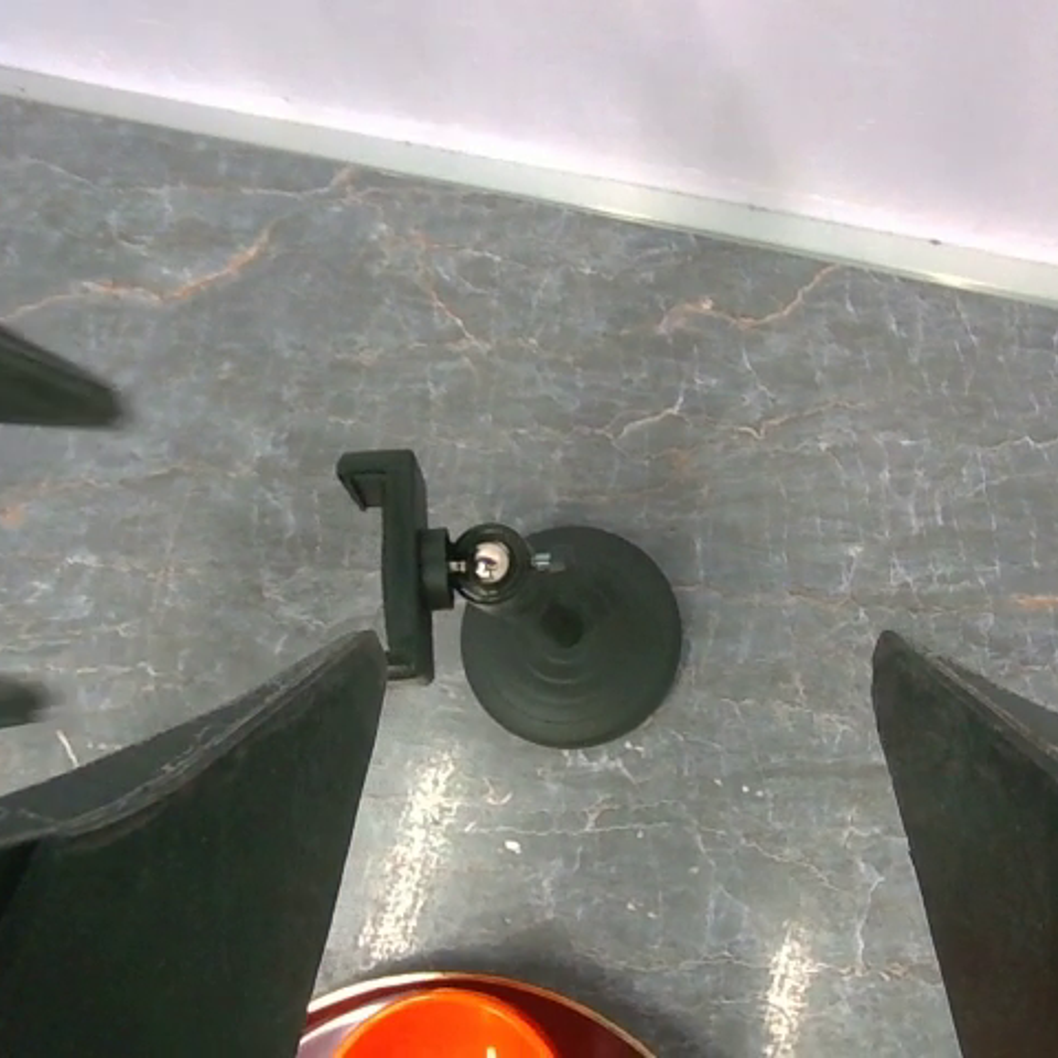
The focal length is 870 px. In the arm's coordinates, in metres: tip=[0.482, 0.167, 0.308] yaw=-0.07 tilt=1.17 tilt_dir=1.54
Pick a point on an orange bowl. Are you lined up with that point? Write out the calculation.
Orange bowl: at (437, 1023)
Spot straight below the gripper: (686, 751)
Gap right in the picture: about -0.104 m
Gap up in the picture: about -0.113 m
Picture right, in the arm's axes = (cos(yaw), sin(yaw)) = (cos(-0.07), sin(-0.07)) = (0.998, -0.070)
Picture up, in the arm's axes = (-sin(yaw), cos(yaw)) = (0.070, 0.998)
Move = gap right * picture right + gap up * picture up = -0.104 * (0.998, -0.070) + (-0.113) * (0.070, 0.998) = (-0.112, -0.105) m
Target = tip + move = (0.482, 0.167) + (-0.112, -0.105) = (0.370, 0.062) m
Distance to move = sqrt((-0.112)^2 + (-0.105)^2) = 0.154 m
Lined up (within 0.02 m)? 0.154 >= 0.02, so no
